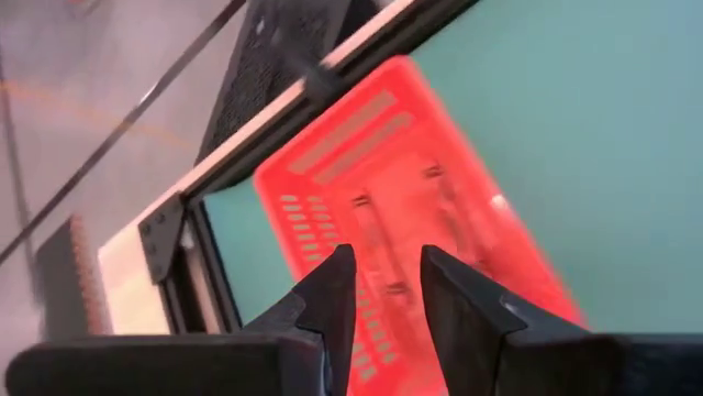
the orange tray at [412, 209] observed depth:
25.3 cm
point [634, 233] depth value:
20.2 cm
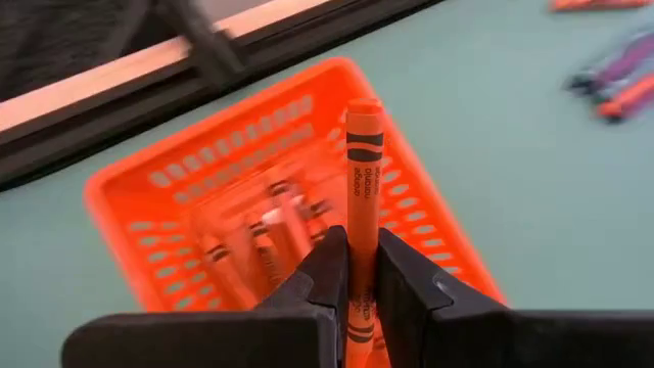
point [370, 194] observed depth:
8.8 cm
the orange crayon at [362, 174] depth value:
8.6 cm
